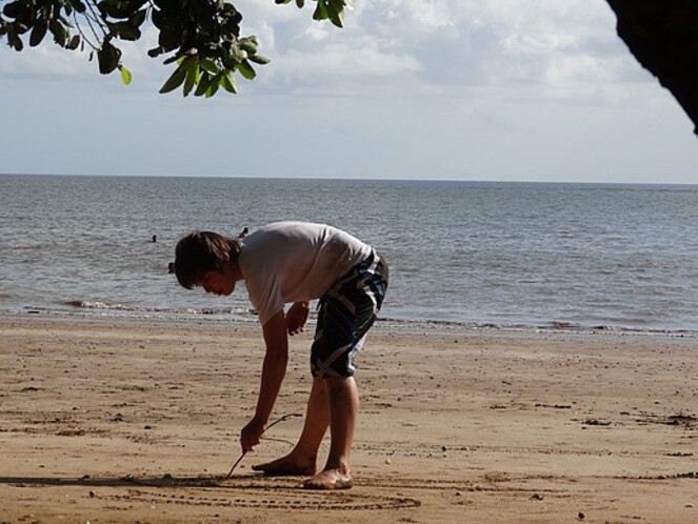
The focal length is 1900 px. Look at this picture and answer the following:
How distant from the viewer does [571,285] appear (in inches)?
1698

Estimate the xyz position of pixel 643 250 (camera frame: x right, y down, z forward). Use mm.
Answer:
(10199, -382, 65826)

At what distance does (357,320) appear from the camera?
28.0 feet

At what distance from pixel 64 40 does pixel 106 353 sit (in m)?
13.9

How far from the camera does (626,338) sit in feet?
88.4

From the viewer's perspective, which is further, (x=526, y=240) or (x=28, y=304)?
(x=526, y=240)

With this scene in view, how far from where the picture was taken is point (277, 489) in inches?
347

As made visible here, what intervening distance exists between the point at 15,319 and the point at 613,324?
31.4ft

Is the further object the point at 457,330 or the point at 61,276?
the point at 61,276

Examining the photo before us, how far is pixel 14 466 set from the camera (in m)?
9.73

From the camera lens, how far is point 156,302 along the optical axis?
34679mm

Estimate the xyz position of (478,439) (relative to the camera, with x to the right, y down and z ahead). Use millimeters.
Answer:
(845, 1158, 12415)

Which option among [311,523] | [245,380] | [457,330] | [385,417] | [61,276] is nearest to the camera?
[311,523]

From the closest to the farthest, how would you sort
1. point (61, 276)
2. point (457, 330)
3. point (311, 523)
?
point (311, 523) → point (457, 330) → point (61, 276)

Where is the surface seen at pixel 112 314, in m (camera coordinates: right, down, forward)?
(-3.86, 0.85, 31.02)

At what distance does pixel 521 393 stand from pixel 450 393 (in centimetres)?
79

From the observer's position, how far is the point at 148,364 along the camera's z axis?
19.2 meters

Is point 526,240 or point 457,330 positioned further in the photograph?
point 526,240

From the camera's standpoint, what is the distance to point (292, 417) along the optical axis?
1364 cm

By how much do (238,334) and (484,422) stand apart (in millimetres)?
11587

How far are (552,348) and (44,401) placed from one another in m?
10.3

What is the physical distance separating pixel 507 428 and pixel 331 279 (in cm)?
499

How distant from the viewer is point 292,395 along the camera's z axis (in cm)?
1584
